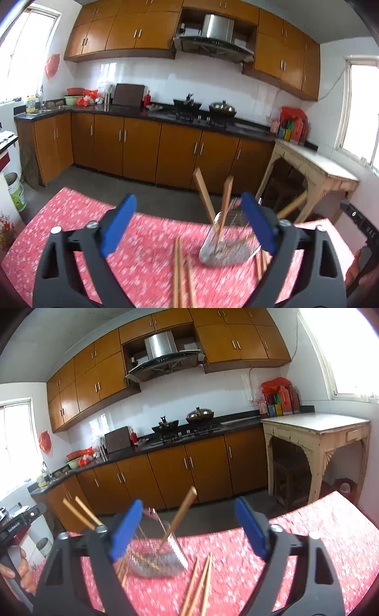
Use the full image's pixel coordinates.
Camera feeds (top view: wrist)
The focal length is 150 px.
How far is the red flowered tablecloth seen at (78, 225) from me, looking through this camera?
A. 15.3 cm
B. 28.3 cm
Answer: B
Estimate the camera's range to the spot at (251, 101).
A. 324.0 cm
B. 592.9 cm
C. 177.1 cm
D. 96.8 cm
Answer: C
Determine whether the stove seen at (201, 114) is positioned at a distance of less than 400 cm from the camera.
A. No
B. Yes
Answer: B
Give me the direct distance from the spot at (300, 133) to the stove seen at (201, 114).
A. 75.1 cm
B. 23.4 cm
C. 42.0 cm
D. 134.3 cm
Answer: D
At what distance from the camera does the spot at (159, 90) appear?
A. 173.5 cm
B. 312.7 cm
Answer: A
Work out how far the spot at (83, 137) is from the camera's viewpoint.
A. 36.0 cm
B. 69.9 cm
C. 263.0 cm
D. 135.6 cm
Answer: D
